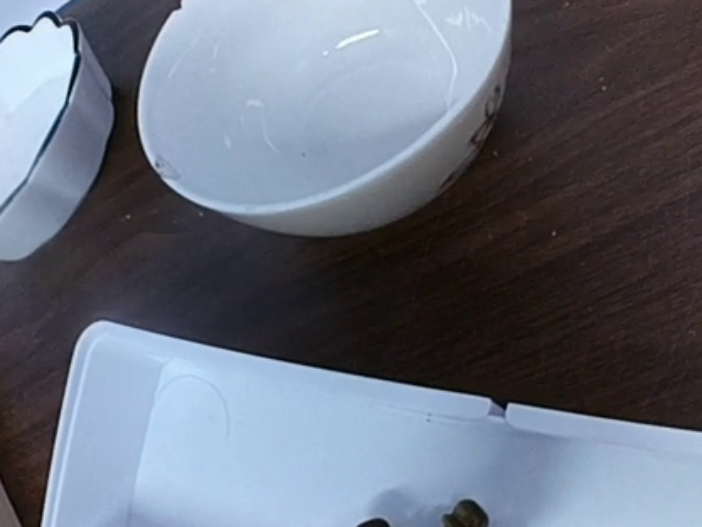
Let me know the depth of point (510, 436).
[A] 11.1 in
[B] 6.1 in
[B]
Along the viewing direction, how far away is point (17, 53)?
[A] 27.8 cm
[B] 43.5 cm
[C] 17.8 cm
[A]
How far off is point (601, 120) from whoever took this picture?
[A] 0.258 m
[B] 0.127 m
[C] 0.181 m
[C]
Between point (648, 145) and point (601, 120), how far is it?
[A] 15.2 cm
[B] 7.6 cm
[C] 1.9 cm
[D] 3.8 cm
[C]
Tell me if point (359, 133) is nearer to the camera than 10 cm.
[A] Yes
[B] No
[B]
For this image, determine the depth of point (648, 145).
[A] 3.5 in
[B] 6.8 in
[B]
